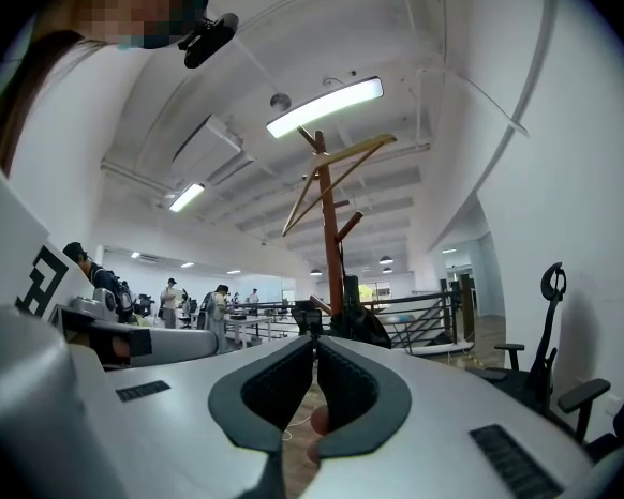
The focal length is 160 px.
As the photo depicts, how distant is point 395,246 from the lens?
4743mm

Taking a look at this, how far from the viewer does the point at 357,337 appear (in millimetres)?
259

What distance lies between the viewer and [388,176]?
10.369 feet

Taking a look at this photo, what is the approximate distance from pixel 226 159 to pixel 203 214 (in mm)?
2810

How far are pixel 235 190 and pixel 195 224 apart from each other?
5.757 feet

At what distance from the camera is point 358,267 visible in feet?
16.924

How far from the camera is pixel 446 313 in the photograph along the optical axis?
247.3cm

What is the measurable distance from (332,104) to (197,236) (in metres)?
4.293

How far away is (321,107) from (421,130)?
71.11 inches

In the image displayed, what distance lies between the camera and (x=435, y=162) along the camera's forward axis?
2.165 meters

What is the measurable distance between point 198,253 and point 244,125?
3.386 metres

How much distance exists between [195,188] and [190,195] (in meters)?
0.243

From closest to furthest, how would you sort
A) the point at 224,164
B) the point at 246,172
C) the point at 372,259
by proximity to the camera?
the point at 224,164
the point at 246,172
the point at 372,259

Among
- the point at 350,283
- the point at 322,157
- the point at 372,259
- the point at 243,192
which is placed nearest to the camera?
the point at 350,283

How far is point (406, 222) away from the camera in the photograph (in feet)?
14.882

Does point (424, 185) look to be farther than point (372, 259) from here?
No

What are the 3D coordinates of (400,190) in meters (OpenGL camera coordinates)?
(2.098, 1.441, -3.452)

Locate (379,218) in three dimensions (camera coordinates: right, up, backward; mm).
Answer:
(1951, 906, -4479)

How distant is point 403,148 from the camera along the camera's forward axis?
7.484 feet

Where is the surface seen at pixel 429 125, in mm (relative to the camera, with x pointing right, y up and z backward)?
(1781, 1941, -1805)

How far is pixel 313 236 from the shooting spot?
5.164 m

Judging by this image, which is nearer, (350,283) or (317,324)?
(350,283)

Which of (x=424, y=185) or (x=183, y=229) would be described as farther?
(x=183, y=229)
